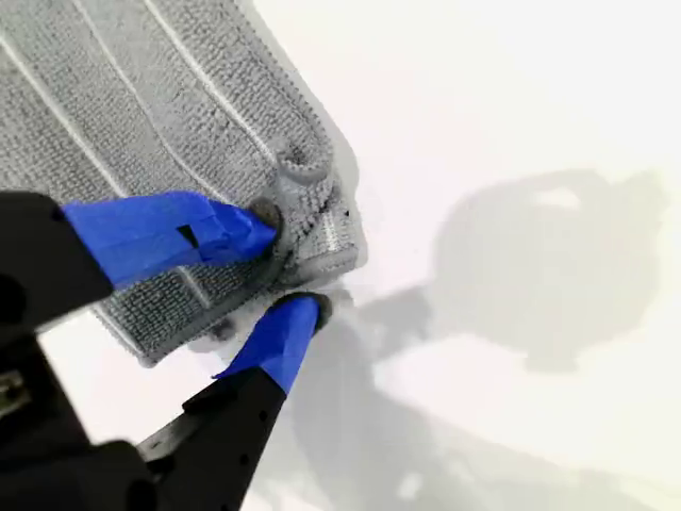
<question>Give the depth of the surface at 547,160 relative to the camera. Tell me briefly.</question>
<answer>Looks like 0.135 meters.</answer>
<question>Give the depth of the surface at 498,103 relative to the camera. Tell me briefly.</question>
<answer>Looks like 0.134 meters.</answer>
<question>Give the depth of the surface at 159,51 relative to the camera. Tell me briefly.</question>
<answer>Looks like 0.150 meters.</answer>
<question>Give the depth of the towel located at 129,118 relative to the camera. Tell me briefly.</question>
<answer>Looks like 0.157 meters.</answer>
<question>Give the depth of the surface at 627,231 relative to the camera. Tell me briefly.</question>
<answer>Looks like 0.136 meters.</answer>
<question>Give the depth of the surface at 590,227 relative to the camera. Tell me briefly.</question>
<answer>Looks like 0.138 meters.</answer>
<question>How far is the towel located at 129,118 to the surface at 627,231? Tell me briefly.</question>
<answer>That's roughly 0.156 meters.</answer>
